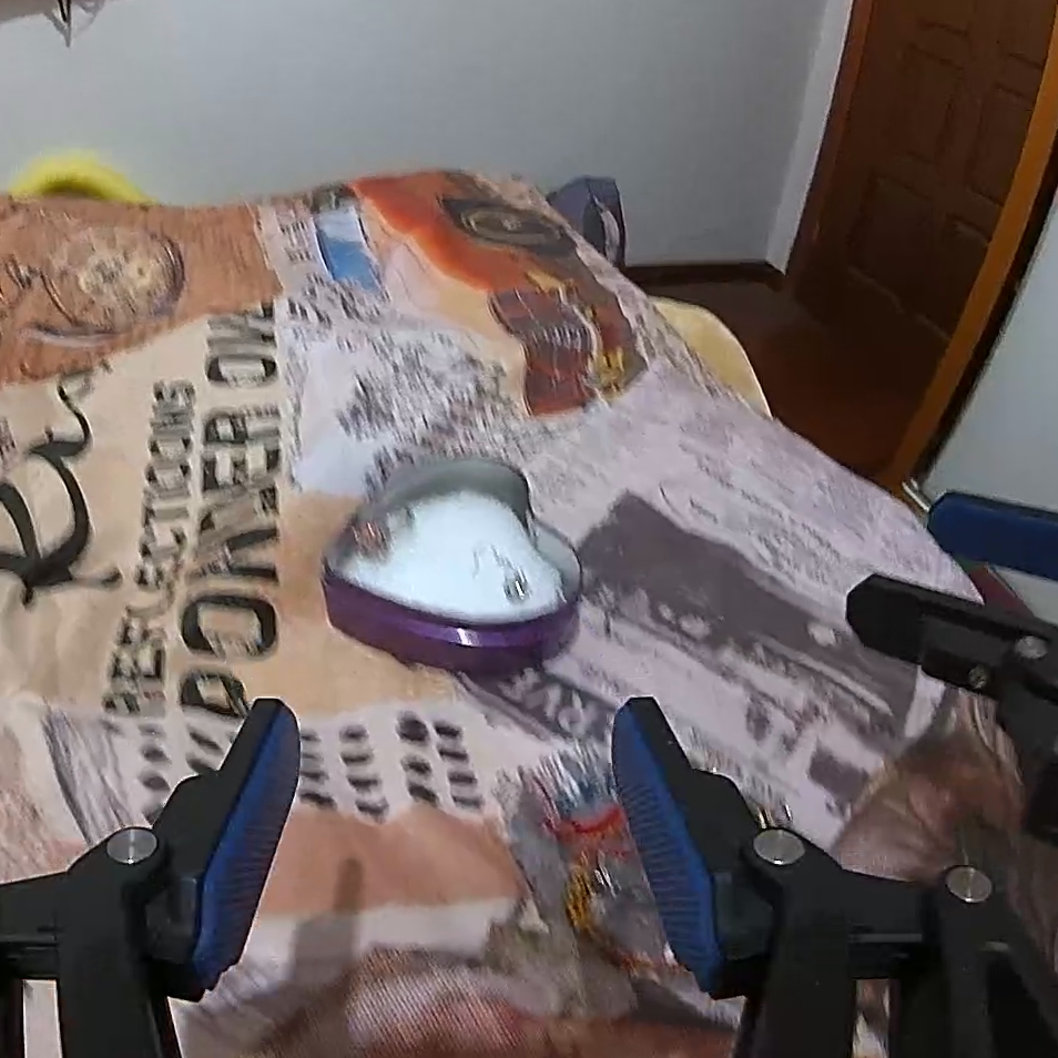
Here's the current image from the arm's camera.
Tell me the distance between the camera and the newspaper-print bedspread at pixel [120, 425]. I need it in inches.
About 12.6 inches from the camera.
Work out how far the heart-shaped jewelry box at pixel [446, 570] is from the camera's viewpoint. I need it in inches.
The camera is 10.8 inches from the heart-shaped jewelry box at pixel [446, 570].
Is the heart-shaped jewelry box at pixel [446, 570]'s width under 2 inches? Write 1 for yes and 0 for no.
0
